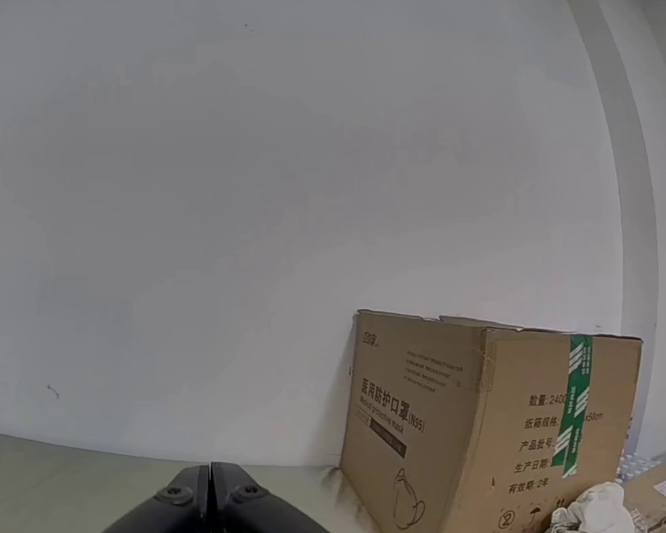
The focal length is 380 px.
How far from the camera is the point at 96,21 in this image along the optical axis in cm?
101.0

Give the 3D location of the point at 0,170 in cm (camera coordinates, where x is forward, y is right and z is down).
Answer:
(88.4, -103.5, -35.0)

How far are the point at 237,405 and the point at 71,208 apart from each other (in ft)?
2.604

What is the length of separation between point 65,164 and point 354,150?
3.019 ft

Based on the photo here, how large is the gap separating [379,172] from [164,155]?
0.678 m

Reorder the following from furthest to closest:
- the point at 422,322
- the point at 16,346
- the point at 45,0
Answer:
the point at 45,0 > the point at 16,346 > the point at 422,322

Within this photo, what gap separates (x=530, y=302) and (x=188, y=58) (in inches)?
58.83

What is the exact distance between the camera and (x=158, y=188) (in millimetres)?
1038

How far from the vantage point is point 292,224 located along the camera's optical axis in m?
1.146

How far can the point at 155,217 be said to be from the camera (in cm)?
102.9

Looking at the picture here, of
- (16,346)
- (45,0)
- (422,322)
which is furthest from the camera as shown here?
(45,0)

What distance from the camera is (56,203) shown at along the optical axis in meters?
0.940

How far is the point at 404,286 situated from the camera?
1240 millimetres

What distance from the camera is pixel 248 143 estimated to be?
3.697 ft

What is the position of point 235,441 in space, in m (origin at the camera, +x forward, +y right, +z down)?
(1.050, -0.274, 0.528)

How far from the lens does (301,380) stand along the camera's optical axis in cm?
112.3

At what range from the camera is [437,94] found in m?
1.346

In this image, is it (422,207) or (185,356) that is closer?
(185,356)

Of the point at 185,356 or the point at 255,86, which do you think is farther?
the point at 255,86

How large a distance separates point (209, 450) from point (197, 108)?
1.066 metres

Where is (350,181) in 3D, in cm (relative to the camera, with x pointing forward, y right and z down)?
(121.1, 6.1, -26.6)

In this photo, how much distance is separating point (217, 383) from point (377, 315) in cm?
50.0

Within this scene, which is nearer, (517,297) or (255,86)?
(255,86)
